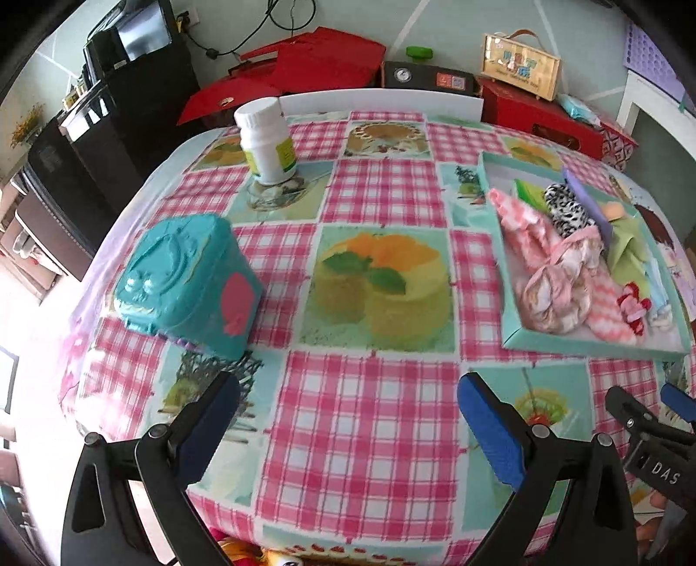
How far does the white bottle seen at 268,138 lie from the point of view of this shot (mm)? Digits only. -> 237
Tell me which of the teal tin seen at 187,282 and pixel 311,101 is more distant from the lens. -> pixel 311,101
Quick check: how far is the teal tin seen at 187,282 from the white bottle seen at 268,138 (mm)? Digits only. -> 198
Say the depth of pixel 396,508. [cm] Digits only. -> 12.2
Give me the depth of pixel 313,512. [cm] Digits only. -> 12.4
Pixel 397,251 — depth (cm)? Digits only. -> 22.0
